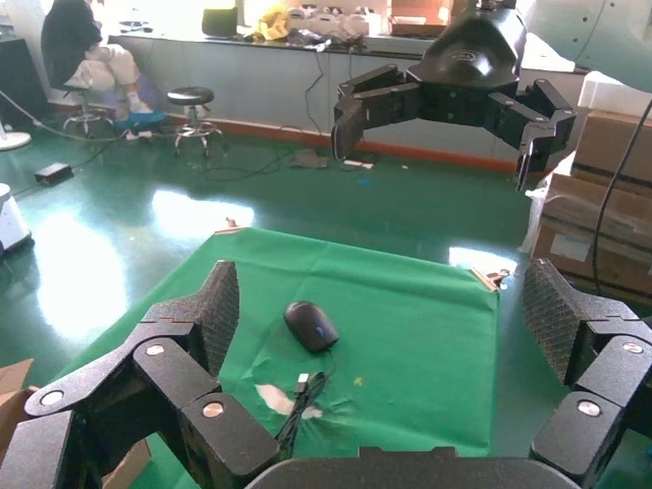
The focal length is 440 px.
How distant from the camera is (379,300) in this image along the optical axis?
2.592 feet

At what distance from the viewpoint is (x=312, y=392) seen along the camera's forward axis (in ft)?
2.039

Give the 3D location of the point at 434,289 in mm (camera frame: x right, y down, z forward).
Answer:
(203, 85, 814)

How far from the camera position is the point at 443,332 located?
723 millimetres

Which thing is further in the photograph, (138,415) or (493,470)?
(138,415)

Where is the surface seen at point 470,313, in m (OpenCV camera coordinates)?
(0.254, 0.121, 0.764)

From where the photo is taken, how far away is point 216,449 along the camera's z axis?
0.258 ft

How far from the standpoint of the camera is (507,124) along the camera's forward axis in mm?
307

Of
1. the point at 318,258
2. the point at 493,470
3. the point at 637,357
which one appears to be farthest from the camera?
the point at 318,258

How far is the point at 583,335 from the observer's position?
0.377 ft

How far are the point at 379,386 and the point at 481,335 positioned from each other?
20.6 cm

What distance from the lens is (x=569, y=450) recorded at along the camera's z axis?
7.2 centimetres

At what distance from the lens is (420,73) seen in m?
0.333

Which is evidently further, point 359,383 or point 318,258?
point 318,258

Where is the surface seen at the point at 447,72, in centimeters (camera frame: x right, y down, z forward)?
(9.0, -12.7, 32.4)

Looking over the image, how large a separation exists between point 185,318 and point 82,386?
0.102 ft

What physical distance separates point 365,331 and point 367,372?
0.085 metres

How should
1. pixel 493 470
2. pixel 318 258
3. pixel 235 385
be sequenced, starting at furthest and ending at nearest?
pixel 318 258
pixel 235 385
pixel 493 470

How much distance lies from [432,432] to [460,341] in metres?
0.181

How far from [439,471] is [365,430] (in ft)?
1.782

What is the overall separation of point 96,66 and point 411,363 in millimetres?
2839

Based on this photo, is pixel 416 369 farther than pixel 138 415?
Yes

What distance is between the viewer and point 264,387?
0.629m
